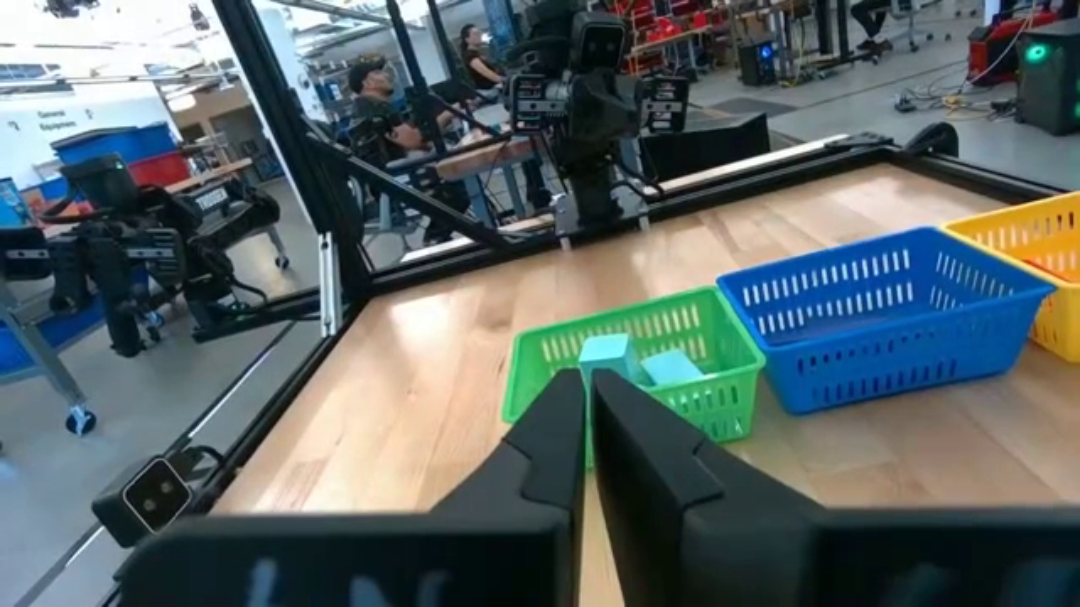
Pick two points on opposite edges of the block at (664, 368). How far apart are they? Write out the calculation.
Physical span ≈ 2.9 cm
Edge pixels: (647, 373), (691, 362)
Span in the image = √((691 - 647)² + (373 - 362)²) = 45 px
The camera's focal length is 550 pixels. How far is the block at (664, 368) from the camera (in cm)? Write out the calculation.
Depth = focal length × physical span / span in the image = 550 × 2.9 / 45 = 35.4 cm
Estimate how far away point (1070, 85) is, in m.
2.720
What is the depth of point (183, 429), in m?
2.426
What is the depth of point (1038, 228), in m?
0.362
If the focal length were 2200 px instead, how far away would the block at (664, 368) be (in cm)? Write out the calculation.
Depth = focal length × physical span / span in the image = 2200 × 2.9 / 45 = 141.8 cm
